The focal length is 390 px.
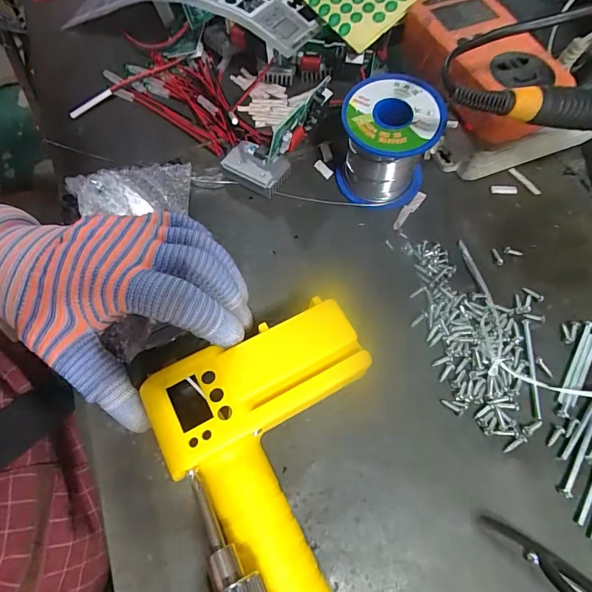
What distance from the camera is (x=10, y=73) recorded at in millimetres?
1436

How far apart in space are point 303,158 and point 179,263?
0.159 metres

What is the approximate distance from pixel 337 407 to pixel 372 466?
3.8 centimetres

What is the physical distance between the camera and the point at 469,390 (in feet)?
0.788

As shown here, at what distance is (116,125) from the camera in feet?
1.088

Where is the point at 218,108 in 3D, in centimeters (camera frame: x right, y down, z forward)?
(-6.6, -15.9, 32.7)

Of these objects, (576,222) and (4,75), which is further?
(4,75)

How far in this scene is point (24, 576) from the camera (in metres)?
0.235

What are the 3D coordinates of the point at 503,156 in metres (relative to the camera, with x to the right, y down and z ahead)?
(0.156, -0.105, 0.291)

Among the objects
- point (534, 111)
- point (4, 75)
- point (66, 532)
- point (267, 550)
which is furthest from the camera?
point (4, 75)

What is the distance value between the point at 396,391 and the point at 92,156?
0.972 ft

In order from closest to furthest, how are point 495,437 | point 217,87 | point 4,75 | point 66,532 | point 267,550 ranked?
point 267,550 < point 495,437 < point 66,532 < point 217,87 < point 4,75

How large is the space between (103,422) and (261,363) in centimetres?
11.0

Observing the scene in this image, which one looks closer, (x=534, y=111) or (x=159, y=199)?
(x=534, y=111)

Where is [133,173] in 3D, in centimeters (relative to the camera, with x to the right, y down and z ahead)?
(-12.1, -9.1, 28.8)

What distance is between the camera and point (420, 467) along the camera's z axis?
22.4cm

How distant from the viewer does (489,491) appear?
0.721 feet

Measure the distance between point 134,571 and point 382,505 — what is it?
5.36 inches

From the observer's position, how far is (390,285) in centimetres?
27.0

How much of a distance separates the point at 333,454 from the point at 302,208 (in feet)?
0.572

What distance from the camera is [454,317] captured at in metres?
0.258

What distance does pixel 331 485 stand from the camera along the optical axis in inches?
8.62
